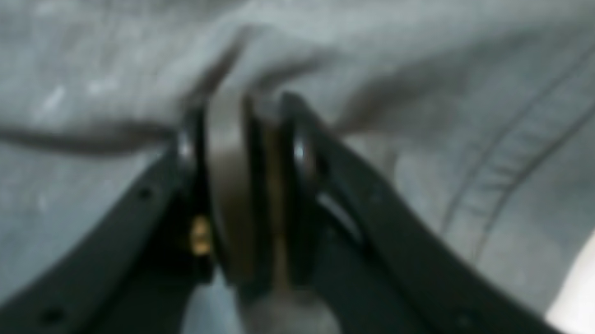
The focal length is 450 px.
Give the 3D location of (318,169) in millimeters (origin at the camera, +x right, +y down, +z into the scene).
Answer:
(4, 1, 89)

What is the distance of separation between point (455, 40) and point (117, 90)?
8.3 centimetres

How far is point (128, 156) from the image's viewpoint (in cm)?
11.5

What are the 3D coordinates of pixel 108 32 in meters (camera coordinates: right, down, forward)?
(-0.049, -0.035, 0.114)

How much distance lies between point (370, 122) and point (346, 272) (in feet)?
0.144

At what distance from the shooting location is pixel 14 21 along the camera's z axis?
11.4 cm

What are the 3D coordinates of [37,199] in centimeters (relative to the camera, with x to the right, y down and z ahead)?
(-7.0, 0.9, 11.6)

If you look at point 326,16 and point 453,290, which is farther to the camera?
point 326,16

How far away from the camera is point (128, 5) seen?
4.45 inches

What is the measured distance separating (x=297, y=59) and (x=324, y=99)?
1.2 centimetres

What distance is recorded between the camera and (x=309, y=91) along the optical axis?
10.9cm

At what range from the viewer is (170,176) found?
87mm

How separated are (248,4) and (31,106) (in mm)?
62

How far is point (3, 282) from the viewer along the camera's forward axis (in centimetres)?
11.6

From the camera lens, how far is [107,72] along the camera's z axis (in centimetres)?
11.2

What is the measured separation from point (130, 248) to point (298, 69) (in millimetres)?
61

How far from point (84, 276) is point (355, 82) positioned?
7.2 centimetres

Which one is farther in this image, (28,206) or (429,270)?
(28,206)

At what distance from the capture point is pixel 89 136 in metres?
0.113

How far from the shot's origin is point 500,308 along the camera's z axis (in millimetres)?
60

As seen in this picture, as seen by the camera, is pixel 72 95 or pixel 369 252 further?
pixel 72 95
